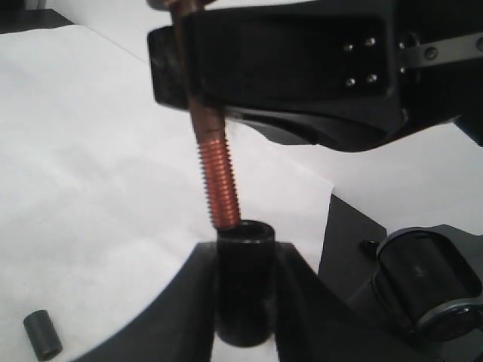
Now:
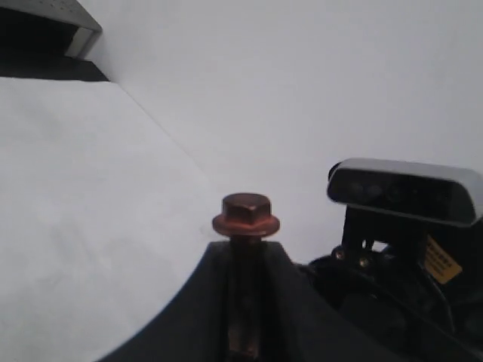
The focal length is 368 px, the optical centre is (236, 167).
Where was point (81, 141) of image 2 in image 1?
[54, 85]
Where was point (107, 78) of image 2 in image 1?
[70, 21]
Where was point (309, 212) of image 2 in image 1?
hidden
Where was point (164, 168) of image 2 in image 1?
[150, 97]
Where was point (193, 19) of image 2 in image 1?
out of view
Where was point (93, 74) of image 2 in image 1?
[56, 20]
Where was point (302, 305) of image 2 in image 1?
on the gripper
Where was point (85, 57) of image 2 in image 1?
[45, 7]
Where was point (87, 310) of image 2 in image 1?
[89, 230]
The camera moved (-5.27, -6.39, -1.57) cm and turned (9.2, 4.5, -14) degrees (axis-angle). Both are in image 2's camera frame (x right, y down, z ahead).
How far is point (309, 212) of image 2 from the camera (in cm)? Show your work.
In image 1: hidden, so can't triangulate
Depth by eye ~ 69.6 cm
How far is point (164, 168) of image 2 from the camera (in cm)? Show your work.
In image 1: (150, 97)
Lens distortion: small
Corrected for the turn = (150, 97) rotated by (-9.2, -4.5, 14) degrees = (134, 134)
Disparity in y = 134 - 168 = -34 px
Pixels from centre = 134 - 167 = -33 px
Depth = (focal length * move down - pixels from centre * move ahead) / disparity = (368 * (-6.39) - (-33) * (-1.57)) / (-34) = (-2351.52 - 51.81) / (-34) = -2403.33 / (-34) = 70.7 cm
